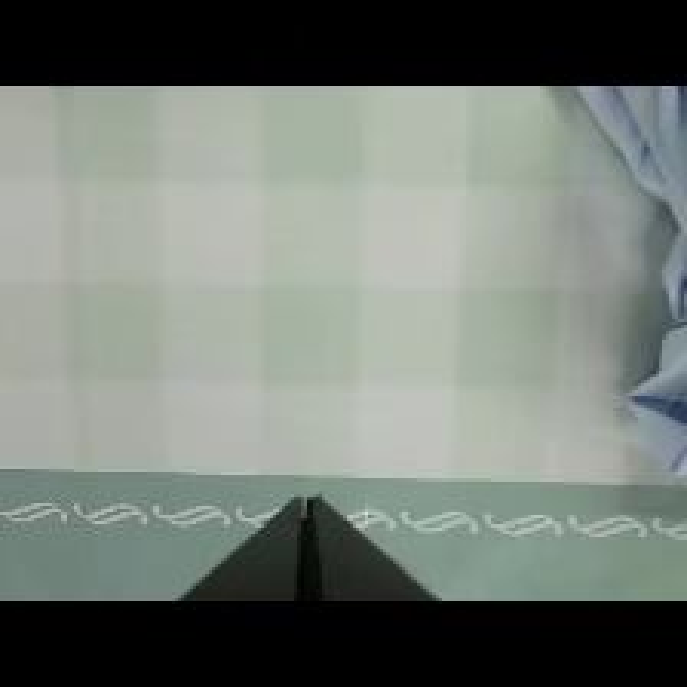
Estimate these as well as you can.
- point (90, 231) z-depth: 28.6 cm.
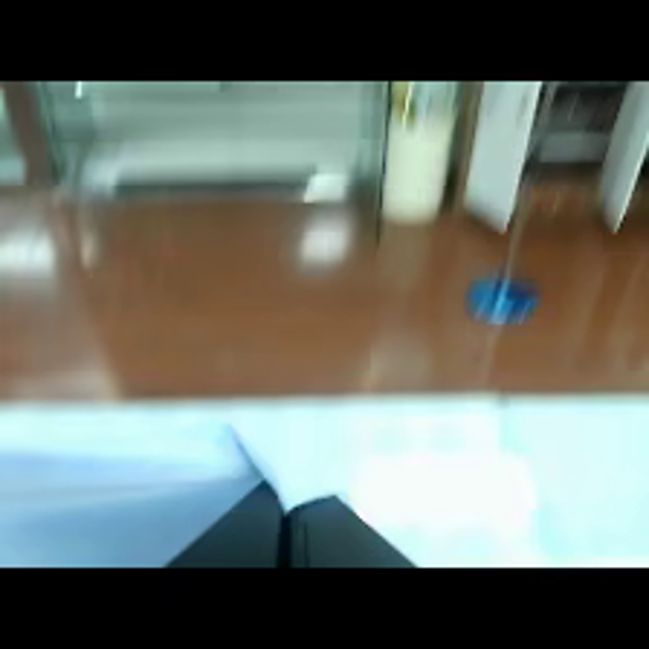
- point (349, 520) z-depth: 15.5 cm.
